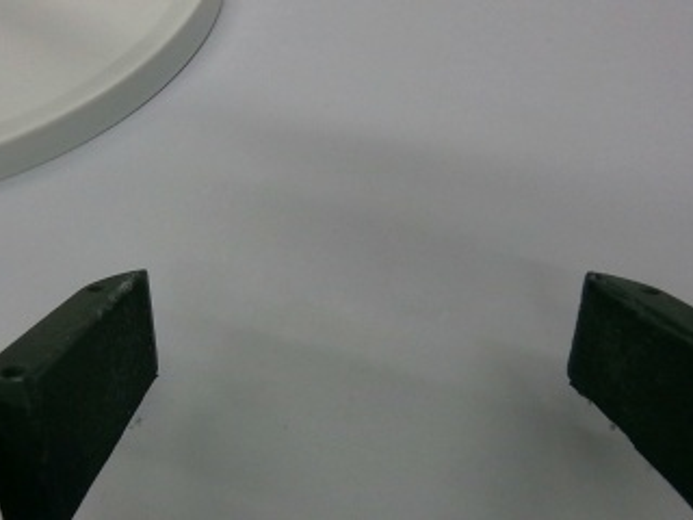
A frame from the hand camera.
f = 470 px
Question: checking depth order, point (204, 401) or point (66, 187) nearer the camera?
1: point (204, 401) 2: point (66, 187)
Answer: 1

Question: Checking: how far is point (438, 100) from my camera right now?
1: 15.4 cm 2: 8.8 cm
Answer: 1

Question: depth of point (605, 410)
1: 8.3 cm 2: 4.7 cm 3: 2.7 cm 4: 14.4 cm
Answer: 1

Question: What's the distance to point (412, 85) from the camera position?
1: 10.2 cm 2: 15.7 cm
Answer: 2

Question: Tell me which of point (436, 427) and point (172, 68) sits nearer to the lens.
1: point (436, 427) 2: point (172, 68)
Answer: 1

